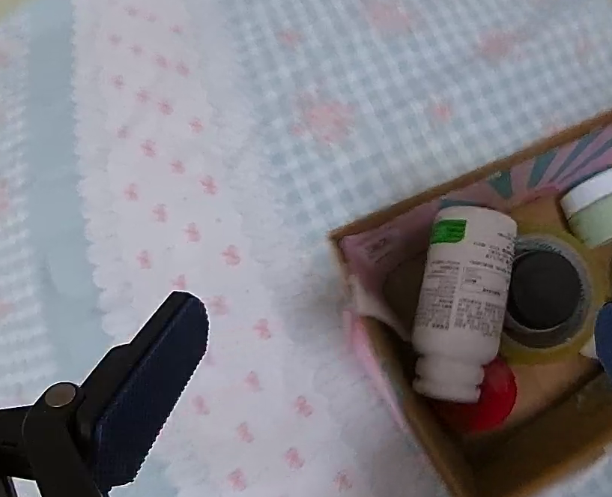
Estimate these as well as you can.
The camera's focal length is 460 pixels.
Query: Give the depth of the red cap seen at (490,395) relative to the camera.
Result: About 0.249 metres.
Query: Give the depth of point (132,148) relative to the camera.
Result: About 0.376 metres.
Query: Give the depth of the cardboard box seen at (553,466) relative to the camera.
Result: About 0.194 metres.
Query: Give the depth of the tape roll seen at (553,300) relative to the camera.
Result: About 0.270 metres.
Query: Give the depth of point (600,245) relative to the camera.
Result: About 0.276 metres.
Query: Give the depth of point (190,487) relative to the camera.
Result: About 0.304 metres.
